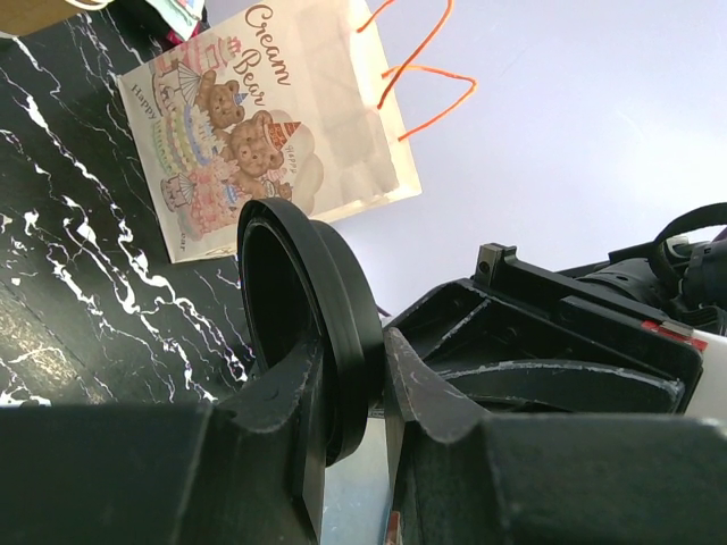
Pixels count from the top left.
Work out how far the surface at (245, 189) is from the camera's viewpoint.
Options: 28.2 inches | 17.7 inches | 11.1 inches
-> 17.7 inches
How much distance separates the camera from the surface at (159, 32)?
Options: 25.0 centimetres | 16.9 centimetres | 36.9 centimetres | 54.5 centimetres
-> 54.5 centimetres
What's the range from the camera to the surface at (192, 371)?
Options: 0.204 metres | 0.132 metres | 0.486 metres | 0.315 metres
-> 0.486 metres
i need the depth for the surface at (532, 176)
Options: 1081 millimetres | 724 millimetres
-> 724 millimetres
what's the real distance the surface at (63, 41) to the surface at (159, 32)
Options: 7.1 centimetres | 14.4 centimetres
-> 14.4 centimetres
